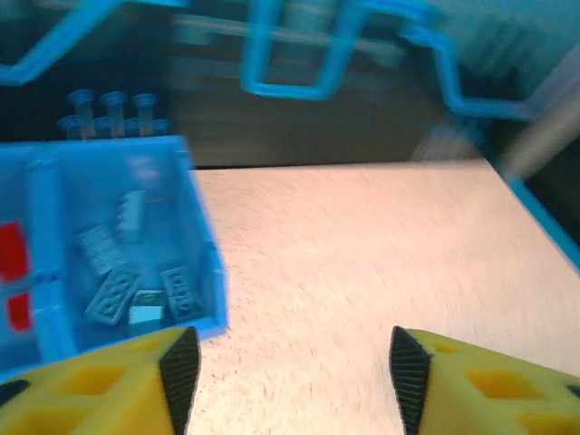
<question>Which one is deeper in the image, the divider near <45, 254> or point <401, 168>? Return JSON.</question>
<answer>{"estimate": "point <401, 168>"}</answer>
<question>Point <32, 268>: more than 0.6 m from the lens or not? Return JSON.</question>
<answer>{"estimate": false}</answer>
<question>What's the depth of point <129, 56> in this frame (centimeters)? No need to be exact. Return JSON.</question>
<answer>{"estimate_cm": 41}</answer>
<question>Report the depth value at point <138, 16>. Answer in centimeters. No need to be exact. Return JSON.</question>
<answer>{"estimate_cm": 38}</answer>
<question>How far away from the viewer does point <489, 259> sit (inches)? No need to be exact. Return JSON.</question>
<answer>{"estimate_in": 25}</answer>
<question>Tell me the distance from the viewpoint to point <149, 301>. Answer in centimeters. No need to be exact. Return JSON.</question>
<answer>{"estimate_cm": 40}</answer>
